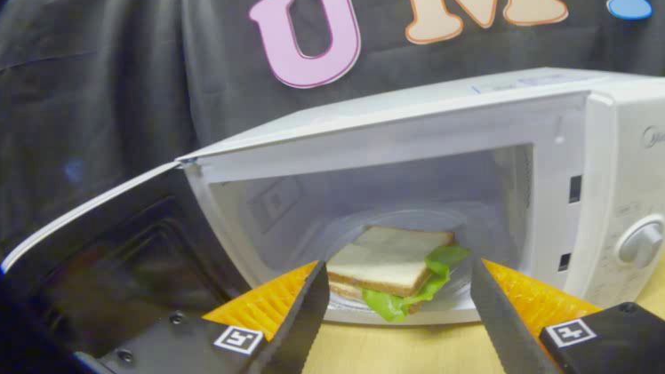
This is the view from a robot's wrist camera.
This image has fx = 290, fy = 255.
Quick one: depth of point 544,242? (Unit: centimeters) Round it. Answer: Approx. 18 centimeters.
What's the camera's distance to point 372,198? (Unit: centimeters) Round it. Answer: Approx. 49 centimeters.
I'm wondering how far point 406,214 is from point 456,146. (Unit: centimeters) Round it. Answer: Approx. 30 centimeters.
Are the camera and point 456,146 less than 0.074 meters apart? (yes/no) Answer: No.
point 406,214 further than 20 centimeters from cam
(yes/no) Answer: Yes.
